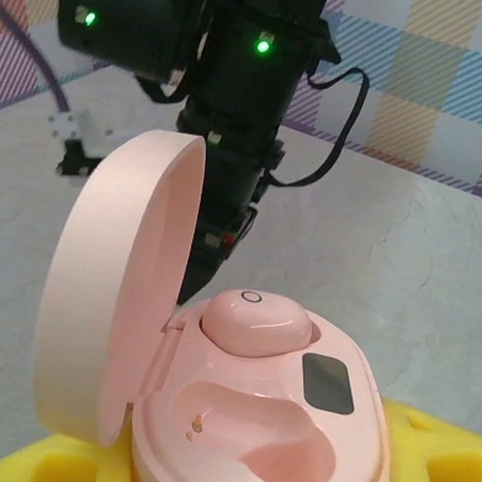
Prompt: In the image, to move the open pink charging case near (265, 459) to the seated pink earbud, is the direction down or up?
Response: Up.

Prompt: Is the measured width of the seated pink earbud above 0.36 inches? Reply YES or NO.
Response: YES.

